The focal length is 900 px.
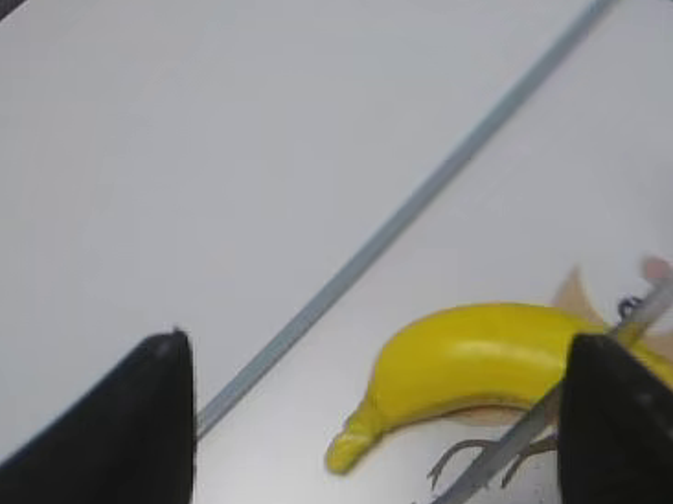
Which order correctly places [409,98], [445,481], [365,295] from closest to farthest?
1. [445,481]
2. [365,295]
3. [409,98]

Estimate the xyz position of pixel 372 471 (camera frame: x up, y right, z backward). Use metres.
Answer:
(-0.078, 0.013, -0.334)

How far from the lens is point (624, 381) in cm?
10.5

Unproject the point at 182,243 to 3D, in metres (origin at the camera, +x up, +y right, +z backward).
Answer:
(0.004, -0.064, -0.382)

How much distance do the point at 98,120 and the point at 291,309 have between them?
13.3 centimetres

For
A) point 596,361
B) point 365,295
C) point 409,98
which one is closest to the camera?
point 596,361

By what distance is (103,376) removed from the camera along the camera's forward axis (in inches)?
4.15

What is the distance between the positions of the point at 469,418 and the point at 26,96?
0.25 meters

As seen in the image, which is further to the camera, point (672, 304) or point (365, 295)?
point (365, 295)

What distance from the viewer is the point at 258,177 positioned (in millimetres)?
385

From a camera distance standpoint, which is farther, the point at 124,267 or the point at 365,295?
the point at 124,267

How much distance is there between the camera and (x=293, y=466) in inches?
13.40

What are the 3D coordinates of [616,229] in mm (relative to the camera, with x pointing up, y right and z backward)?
(9, 107, -343)

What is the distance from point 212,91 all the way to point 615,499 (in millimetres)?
325

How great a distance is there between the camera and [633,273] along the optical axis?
13.26 inches

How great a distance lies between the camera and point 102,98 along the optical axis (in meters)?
0.41

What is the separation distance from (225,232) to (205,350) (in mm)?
50

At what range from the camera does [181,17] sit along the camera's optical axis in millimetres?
421

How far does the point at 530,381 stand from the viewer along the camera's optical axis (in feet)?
1.00

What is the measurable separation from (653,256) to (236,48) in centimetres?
20.3

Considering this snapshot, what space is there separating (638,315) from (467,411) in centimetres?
7.1

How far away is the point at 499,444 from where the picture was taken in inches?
12.87

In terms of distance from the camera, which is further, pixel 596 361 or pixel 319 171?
pixel 319 171
